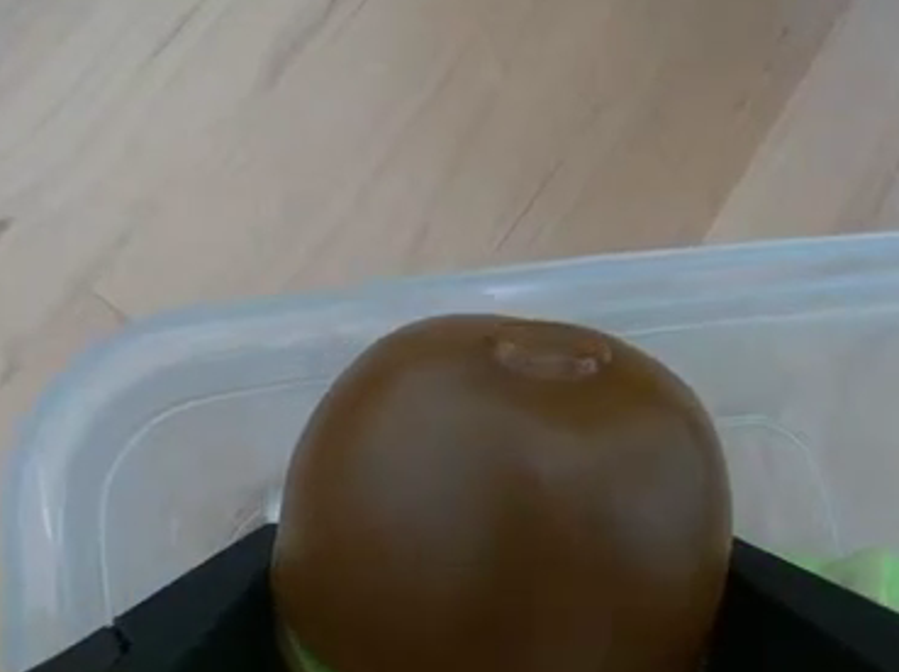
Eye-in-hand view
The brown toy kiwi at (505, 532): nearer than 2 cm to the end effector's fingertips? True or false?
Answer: False.
